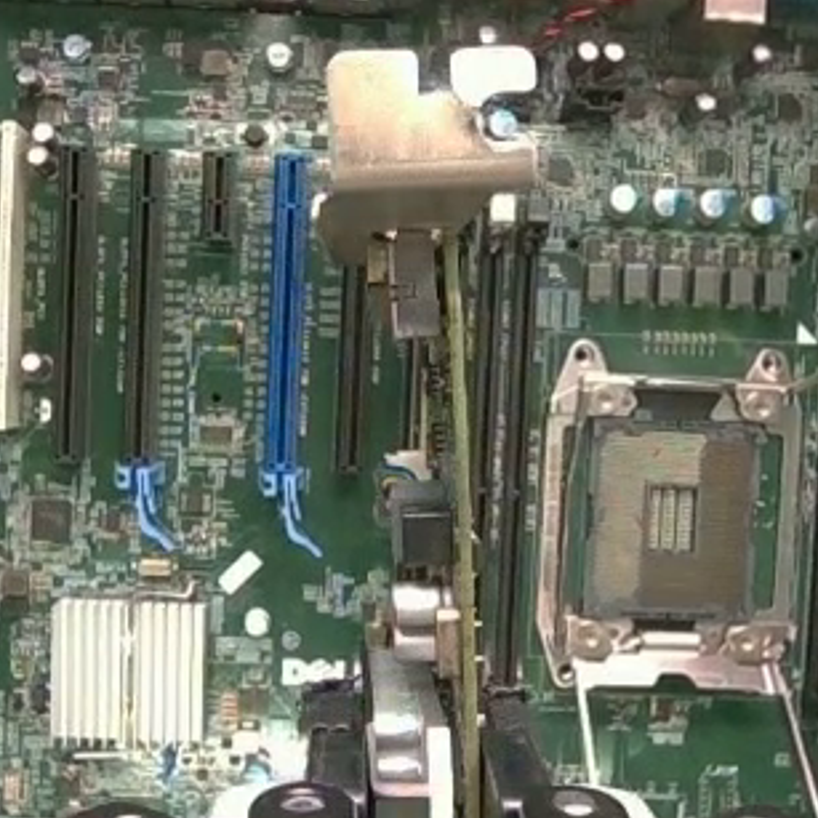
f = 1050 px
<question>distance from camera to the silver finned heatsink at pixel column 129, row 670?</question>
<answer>In camera coordinates, the silver finned heatsink at pixel column 129, row 670 has a depth of 30.3 cm.</answer>
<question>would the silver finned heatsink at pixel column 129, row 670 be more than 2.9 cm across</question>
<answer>yes</answer>
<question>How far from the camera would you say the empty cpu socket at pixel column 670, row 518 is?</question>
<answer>Measured from the camera, the empty cpu socket at pixel column 670, row 518 is 30.9 cm away.</answer>
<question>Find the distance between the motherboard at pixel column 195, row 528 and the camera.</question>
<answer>From the viewpoint of this photo, the motherboard at pixel column 195, row 528 is 30.7 cm away.</answer>
